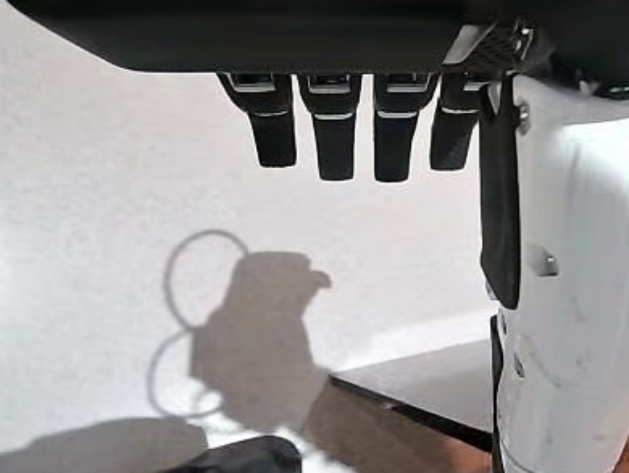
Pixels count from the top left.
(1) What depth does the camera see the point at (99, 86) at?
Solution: Along the camera's viewing axis, the point at (99, 86) is 0.632 meters out.
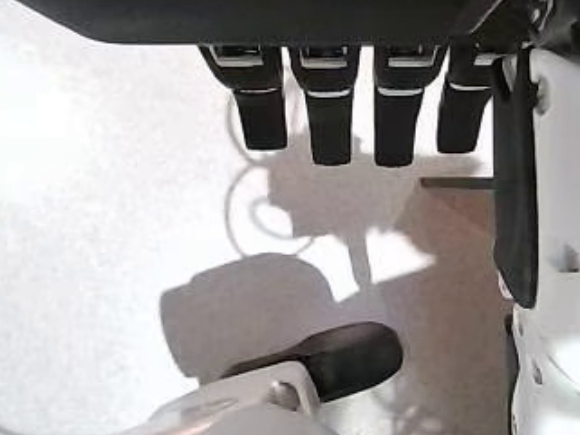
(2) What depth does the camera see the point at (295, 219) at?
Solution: Along the camera's viewing axis, the point at (295, 219) is 0.581 meters out.
